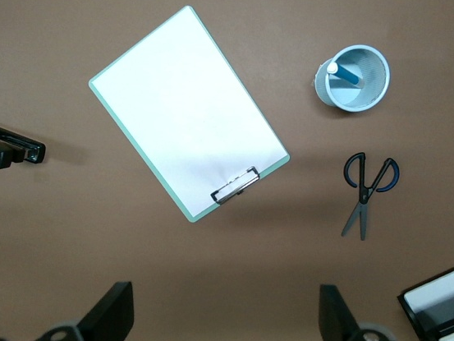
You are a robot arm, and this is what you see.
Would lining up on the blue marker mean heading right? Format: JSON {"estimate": true}
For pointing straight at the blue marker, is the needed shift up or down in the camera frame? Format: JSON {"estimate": "up"}
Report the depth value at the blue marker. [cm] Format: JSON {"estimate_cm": 42.6}
